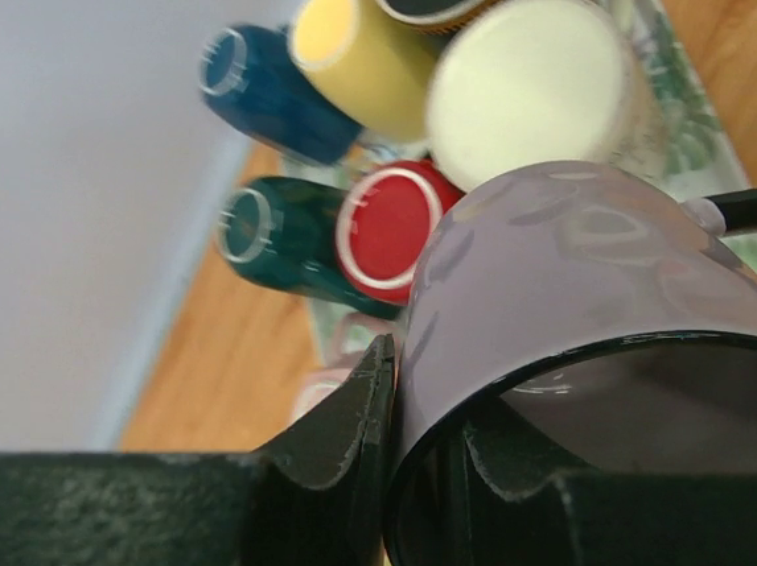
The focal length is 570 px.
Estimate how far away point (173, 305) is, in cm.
57.9
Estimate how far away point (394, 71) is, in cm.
36.3
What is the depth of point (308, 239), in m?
0.354
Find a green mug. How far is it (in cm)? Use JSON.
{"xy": [280, 211], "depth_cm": 34.4}
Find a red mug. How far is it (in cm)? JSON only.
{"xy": [396, 205], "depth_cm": 32.3}
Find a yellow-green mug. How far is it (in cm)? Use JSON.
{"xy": [366, 60], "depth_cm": 35.0}
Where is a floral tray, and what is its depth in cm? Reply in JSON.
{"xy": [704, 172], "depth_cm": 32.0}
